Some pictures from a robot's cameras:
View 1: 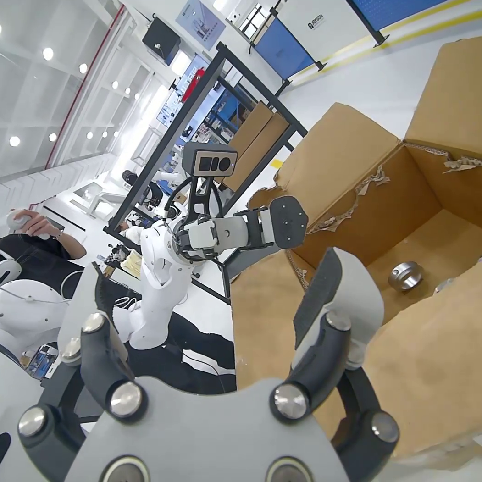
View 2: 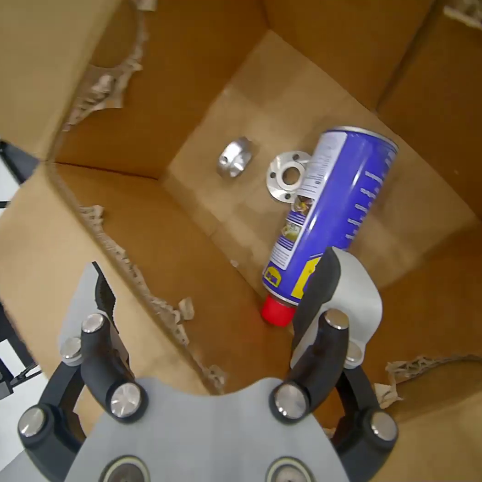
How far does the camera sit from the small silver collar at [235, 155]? Around 10.0 in.
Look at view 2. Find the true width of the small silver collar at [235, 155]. Around 1.3 in.
